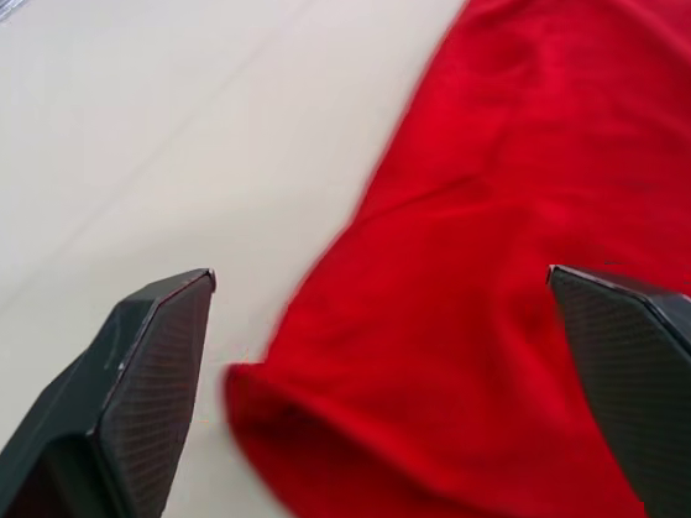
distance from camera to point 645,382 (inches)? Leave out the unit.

3

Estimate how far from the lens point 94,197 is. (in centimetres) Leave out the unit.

21

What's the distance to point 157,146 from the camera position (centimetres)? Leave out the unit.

23

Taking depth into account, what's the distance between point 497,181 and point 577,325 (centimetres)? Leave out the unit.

13

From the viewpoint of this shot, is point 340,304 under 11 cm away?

No

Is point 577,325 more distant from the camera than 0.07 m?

Yes

